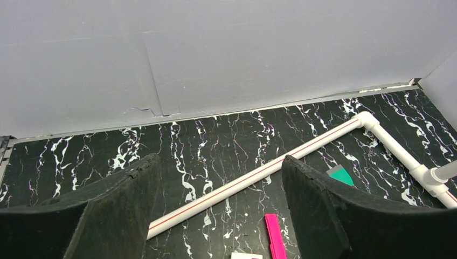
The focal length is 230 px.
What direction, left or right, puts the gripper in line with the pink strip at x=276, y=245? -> Right
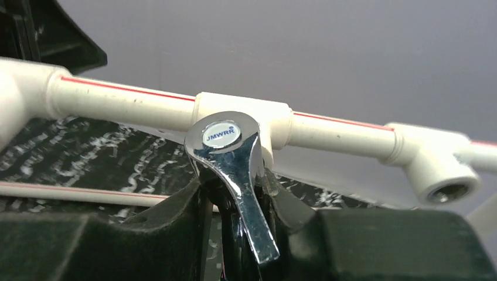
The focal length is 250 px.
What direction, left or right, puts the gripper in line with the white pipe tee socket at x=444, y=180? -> Right
